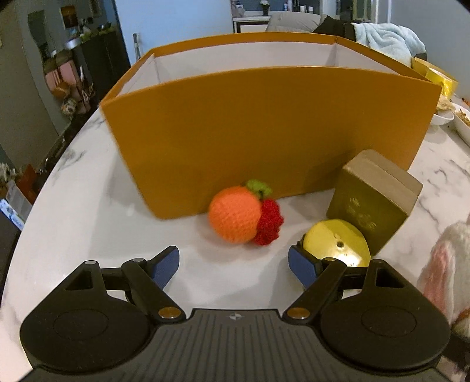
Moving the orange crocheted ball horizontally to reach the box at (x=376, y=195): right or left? right
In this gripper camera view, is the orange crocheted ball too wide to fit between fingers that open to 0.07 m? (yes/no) No
